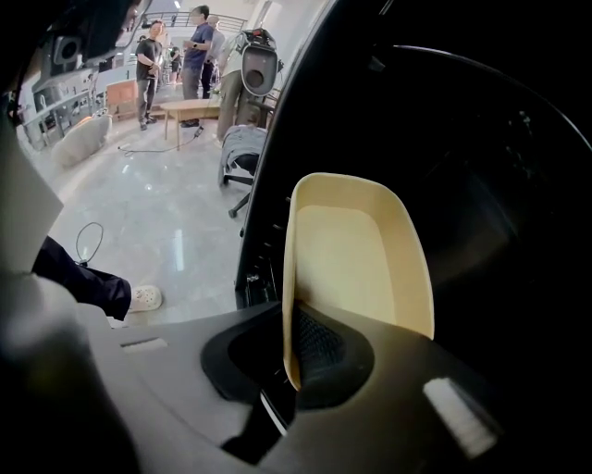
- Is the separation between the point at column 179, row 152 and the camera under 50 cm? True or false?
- false
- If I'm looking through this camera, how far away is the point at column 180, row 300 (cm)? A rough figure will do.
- 53 cm
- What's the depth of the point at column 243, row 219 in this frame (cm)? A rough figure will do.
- 94 cm
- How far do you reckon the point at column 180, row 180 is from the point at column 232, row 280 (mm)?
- 964 mm
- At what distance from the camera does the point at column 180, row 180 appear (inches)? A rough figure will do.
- 37 in
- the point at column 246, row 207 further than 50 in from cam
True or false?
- false
